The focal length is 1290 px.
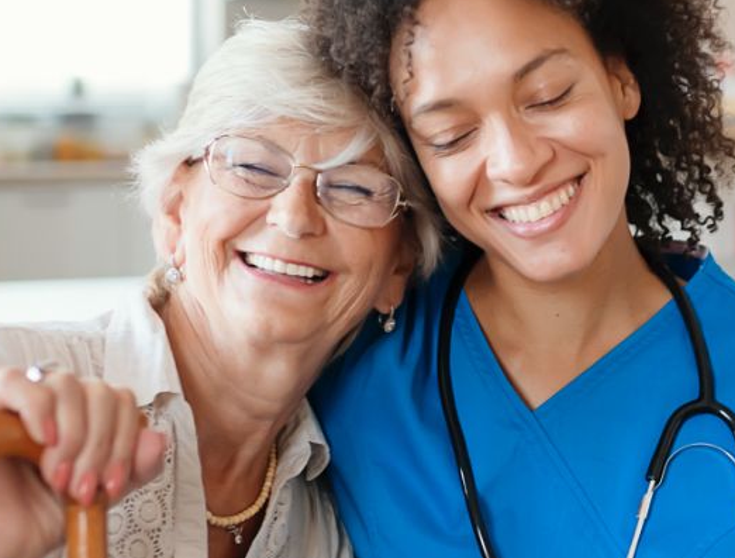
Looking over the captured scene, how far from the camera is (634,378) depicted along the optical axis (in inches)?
56.2

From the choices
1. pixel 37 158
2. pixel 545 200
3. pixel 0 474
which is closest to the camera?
pixel 0 474

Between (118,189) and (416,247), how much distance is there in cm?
361

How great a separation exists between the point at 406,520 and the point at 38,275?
13.8 feet

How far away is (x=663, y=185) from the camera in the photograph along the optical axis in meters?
1.56

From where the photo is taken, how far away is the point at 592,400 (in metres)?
1.44

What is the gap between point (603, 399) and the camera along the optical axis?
1432 mm

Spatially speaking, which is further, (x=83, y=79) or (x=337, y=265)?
(x=83, y=79)

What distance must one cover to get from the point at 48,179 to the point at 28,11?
0.90m

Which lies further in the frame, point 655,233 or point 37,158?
point 37,158

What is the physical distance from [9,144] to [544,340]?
451cm

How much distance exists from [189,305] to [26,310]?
1.04 m

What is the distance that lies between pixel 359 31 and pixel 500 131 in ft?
0.67

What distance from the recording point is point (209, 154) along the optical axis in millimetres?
1389

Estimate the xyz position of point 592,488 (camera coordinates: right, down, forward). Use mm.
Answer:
(241, 225, 1389)

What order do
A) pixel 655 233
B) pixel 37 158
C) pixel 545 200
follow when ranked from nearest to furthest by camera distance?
pixel 545 200 < pixel 655 233 < pixel 37 158

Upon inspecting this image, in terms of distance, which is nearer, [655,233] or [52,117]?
[655,233]

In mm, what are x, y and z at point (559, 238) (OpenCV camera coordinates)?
(196, -41, 1318)

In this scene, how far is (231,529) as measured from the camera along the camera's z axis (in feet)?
4.81

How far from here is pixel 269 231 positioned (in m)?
1.35

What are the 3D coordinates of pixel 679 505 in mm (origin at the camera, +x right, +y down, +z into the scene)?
(322, 234, 1336)

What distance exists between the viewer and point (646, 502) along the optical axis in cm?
133

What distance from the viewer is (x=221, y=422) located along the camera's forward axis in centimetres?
145
